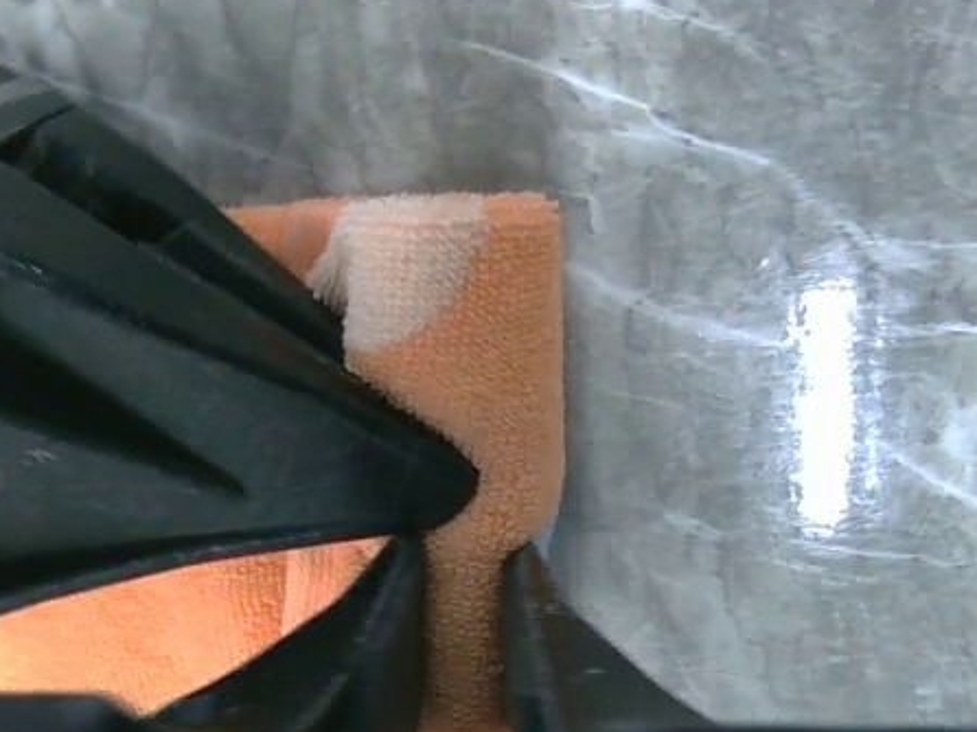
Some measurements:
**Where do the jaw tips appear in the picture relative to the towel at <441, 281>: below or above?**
Below

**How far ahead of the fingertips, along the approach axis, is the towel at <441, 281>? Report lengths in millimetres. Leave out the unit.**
19

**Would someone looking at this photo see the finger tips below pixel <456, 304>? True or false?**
True

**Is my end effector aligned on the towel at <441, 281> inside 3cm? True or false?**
False

